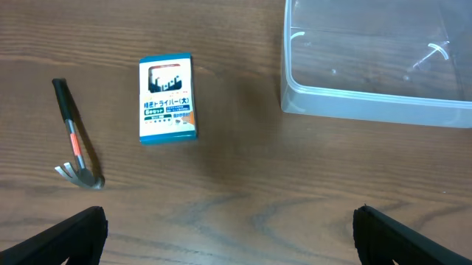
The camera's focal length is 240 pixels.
If you want to line up with the container @ (x=377, y=54), is it a left or a right move?
[A] left
[B] right
B
Am I supposed to move up or down in my camera frame to point at the container @ (x=377, y=54)?
[A] up
[B] down
A
The blue-and-white box @ (x=167, y=124), relative to the gripper: left side or right side?
[A] left
[B] right
A
Range to the container @ (x=377, y=54)?
[A] 0.399 m
[B] 0.225 m
A
Going 0.1 m along the direction the fingers point: short of the blue-and-white box @ (x=167, y=124) still?
[A] No
[B] Yes
B
